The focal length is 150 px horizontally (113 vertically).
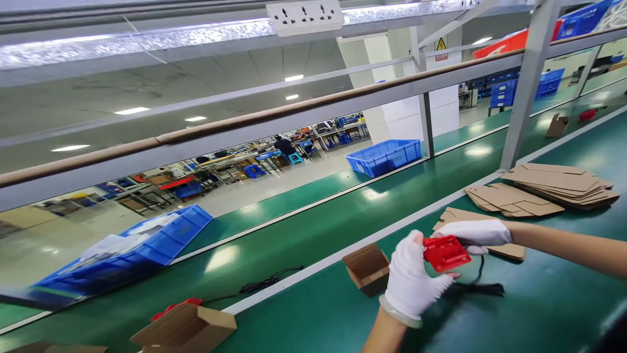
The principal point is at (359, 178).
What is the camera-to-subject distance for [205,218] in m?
1.143

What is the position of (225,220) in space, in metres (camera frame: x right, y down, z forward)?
(-0.947, 0.392, 1.095)

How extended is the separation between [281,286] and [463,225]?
23.22 inches

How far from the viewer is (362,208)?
0.764 metres

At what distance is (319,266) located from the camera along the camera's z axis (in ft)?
1.675

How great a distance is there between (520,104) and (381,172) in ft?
2.333

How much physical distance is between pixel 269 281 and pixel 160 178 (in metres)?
10.025

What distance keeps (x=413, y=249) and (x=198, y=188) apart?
9.994m

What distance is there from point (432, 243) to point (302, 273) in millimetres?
465

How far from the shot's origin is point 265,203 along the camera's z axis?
1.216m

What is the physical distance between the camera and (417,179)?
3.783ft

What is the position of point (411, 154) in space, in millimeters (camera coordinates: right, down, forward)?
(372, -228, 1100)

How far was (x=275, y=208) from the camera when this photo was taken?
1078mm

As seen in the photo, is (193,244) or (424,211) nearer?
(424,211)

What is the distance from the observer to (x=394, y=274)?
266 mm

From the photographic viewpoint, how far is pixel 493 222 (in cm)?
26.8

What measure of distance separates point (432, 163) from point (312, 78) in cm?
99.1

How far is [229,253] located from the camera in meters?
0.726

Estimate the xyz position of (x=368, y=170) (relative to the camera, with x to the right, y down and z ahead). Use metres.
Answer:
(0.063, -0.071, 1.020)
